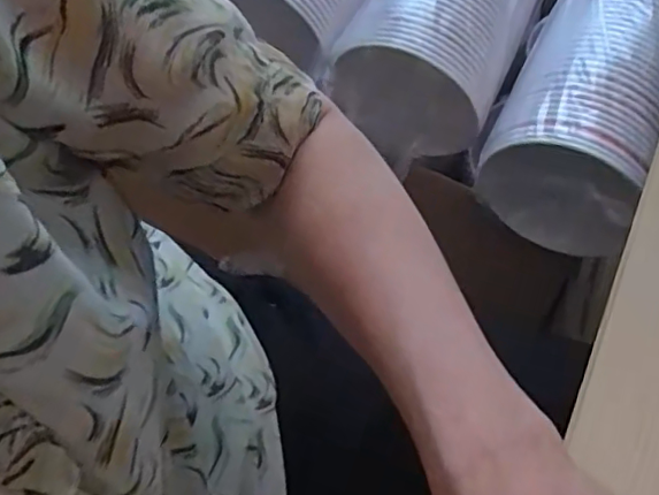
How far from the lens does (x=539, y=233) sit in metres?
0.633

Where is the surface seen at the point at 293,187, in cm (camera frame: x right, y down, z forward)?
(-1.6, -2.9, 30.3)

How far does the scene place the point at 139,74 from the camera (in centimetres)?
25.0

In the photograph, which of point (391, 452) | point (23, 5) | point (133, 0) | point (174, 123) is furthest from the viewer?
point (391, 452)

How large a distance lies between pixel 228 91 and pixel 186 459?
206 millimetres

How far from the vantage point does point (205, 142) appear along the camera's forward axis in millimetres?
290

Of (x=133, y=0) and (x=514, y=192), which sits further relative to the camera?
(x=514, y=192)

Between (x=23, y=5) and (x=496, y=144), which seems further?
(x=496, y=144)

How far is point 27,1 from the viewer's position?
218mm

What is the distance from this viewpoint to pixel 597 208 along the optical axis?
579mm

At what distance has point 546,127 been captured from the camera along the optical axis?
0.541 metres

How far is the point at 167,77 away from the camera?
10.18 inches

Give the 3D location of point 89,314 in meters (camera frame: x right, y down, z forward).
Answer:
(-0.079, 0.021, 0.231)

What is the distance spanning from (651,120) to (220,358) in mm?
413

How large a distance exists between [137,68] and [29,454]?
0.463ft

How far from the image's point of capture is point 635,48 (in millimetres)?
569

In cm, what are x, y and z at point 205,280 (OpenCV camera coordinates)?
(-9.1, 2.3, 50.5)

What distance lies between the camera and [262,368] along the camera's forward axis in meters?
0.474

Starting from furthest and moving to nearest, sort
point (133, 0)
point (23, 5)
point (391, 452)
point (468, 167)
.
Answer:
1. point (468, 167)
2. point (391, 452)
3. point (133, 0)
4. point (23, 5)

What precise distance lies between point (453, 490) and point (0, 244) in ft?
0.515

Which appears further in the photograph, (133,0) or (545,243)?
(545,243)

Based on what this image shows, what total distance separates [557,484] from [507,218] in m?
0.463

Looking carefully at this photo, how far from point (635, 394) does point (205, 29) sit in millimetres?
363
